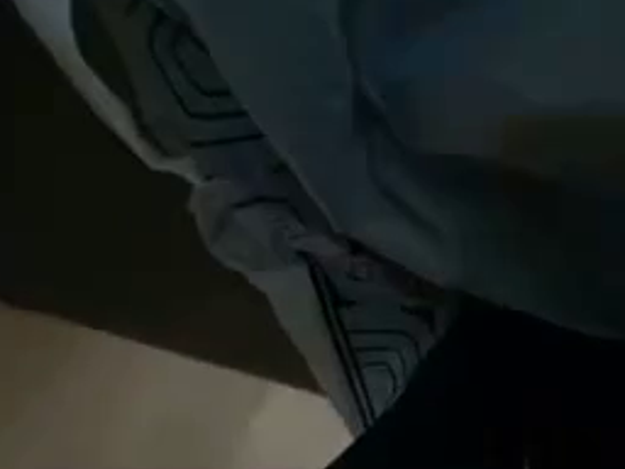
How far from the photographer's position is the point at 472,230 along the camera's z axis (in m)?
0.087

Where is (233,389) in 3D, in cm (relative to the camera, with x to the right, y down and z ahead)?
(-2.6, 5.2, 28.3)

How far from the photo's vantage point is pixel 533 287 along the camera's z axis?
8.7 cm

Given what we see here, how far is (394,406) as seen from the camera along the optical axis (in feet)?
0.227

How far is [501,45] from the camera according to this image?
76mm

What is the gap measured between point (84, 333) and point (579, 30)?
0.175 metres

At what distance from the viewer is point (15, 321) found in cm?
19.9

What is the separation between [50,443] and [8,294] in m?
0.041

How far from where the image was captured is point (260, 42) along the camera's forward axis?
3.30 inches

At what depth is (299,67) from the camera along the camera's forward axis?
0.084m

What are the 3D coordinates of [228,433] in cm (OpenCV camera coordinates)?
(-2.7, 6.6, 28.0)

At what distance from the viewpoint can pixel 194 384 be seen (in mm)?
262

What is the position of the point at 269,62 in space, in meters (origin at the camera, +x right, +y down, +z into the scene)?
(-0.004, -0.018, 0.085)

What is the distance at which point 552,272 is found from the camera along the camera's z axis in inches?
3.37
